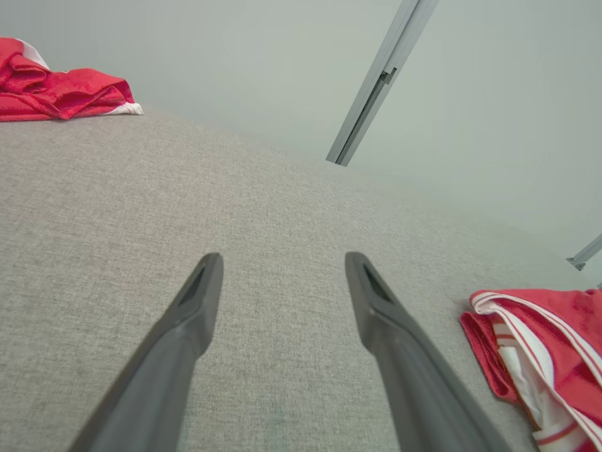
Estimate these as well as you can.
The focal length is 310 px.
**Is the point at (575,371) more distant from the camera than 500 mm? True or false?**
False.

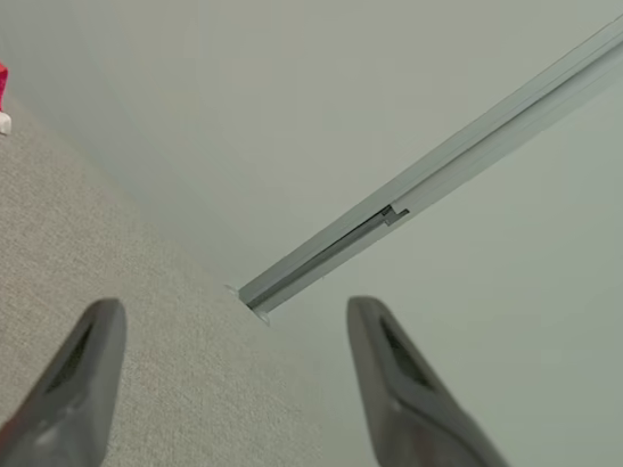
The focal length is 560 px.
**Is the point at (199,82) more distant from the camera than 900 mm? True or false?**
False.

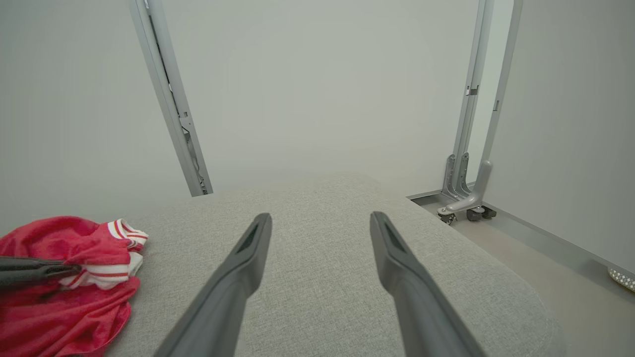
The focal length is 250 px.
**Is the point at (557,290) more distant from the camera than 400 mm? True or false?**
True.

